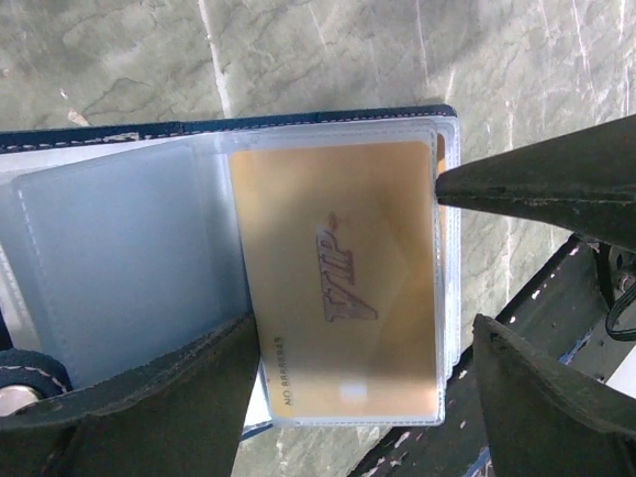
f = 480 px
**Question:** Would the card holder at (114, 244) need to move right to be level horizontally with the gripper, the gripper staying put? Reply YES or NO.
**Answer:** YES

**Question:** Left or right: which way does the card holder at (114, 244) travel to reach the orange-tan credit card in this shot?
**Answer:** Right

